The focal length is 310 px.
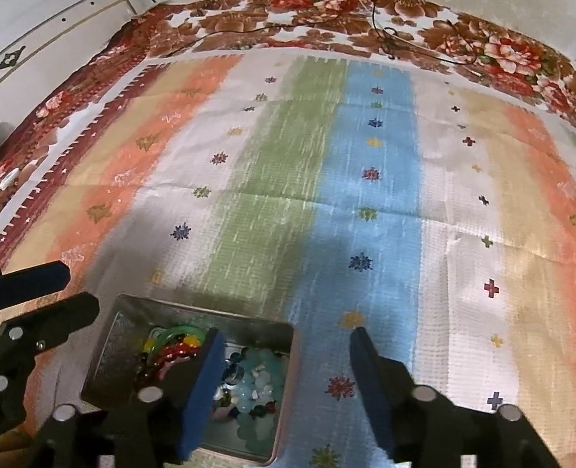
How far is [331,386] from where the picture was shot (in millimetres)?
216

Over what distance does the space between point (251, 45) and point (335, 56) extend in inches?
8.21

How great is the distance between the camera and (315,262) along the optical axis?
28.7 cm

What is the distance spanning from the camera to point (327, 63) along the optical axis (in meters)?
0.537

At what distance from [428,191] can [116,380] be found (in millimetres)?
366

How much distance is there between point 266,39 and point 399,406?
0.779 meters

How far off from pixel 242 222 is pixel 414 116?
317mm

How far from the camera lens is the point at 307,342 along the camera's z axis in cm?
24.3

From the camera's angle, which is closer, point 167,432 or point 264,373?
point 167,432

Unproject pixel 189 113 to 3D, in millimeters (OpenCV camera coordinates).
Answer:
(-159, -201, 458)

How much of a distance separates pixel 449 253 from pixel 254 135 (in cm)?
28.9

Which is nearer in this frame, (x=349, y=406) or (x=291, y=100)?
(x=349, y=406)

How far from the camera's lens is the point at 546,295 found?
242 millimetres

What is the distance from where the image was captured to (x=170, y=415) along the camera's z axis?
0.230 ft

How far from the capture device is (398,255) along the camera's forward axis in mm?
284

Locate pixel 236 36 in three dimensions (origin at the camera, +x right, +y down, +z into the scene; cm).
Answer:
(-13.1, -51.8, 66.9)

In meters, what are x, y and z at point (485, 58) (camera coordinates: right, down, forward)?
(0.508, -0.475, 0.577)

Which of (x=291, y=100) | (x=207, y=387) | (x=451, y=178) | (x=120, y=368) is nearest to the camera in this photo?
(x=207, y=387)

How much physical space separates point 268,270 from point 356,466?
0.619 feet

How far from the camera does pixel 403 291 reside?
26.2 cm

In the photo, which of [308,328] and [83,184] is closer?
[308,328]

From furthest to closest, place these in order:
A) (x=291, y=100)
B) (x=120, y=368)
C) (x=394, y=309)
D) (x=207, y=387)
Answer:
(x=291, y=100) > (x=394, y=309) > (x=120, y=368) > (x=207, y=387)

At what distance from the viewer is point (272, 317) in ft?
0.847
